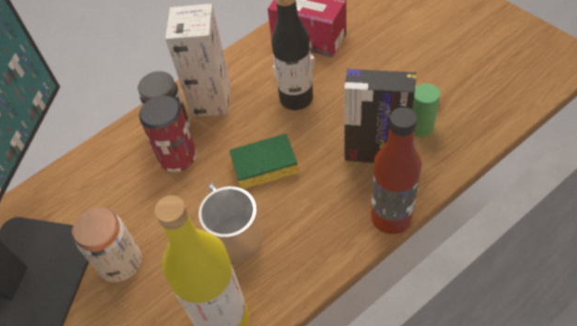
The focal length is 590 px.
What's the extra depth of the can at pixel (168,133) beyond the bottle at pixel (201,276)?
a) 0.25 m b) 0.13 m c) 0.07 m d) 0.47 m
a
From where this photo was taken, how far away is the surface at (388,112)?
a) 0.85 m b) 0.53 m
a
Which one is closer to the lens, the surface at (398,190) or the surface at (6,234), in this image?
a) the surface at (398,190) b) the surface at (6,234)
a
